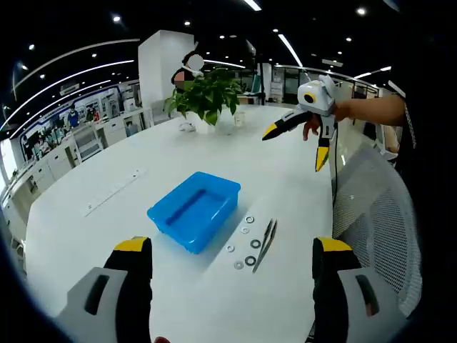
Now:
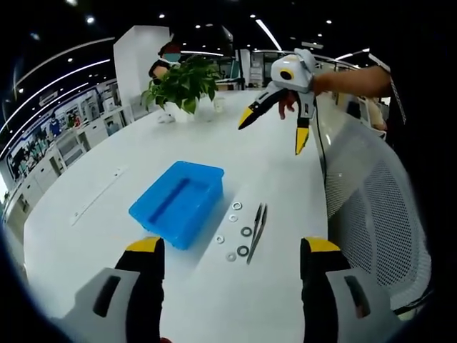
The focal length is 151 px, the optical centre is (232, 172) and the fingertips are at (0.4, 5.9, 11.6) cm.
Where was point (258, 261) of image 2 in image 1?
[265, 271]
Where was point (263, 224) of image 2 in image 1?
[272, 238]
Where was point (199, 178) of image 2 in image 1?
[216, 190]
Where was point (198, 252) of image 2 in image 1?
[208, 258]
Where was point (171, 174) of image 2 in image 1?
[189, 183]
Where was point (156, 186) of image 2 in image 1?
[174, 193]
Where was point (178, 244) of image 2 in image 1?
[192, 248]
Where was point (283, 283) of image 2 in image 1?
[287, 294]
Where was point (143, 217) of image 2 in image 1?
[159, 219]
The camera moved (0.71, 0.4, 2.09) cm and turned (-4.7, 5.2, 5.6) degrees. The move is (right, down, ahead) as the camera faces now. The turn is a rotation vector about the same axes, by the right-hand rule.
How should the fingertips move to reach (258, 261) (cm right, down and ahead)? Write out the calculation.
Same point in image 1: (265, 271)
Lens distortion: too large to triangulate
Estimated depth: about 19.6 cm
Right of the camera: about 4.0 cm
Down from the camera: about 13.4 cm
From the fingertips = (right, down, depth) - fingertips = (4.0, 13.4, 19.6) - (0.4, 5.9, 11.6) = (3.6, 7.5, 8.0) cm
Would closing now pinch that exact spot? no
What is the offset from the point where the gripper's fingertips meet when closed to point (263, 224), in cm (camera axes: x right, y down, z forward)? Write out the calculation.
Same point in image 1: (272, 238)
Lens distortion: small
Without the rotation = (272, 238) rotated by (4.7, -5.2, -5.6) degrees = (262, 219)
Disparity in y = 219 - 224 = -5 px, too small to triangulate
Estimated depth: about 24.9 cm
Right of the camera: about 5.6 cm
Down from the camera: about 9.2 cm
From the fingertips = (right, down, depth) - fingertips = (5.6, 9.2, 24.9) - (0.4, 5.9, 11.6) = (5.2, 3.3, 13.3) cm
Would closing now pinch that exact spot? no
